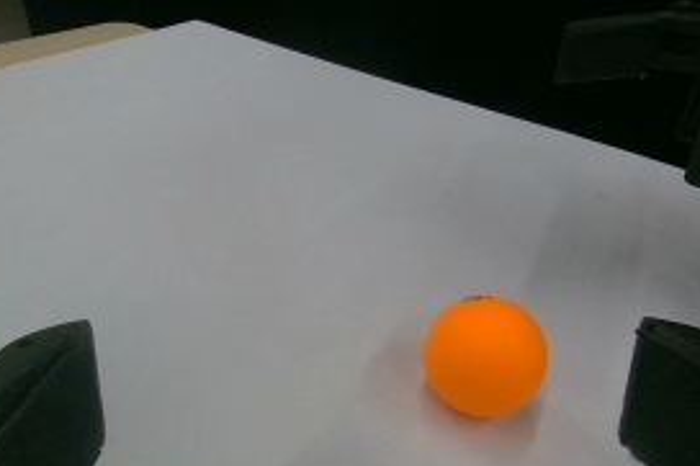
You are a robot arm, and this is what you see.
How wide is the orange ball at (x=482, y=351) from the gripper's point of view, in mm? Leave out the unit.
38
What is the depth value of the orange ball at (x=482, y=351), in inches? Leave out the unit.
6.8
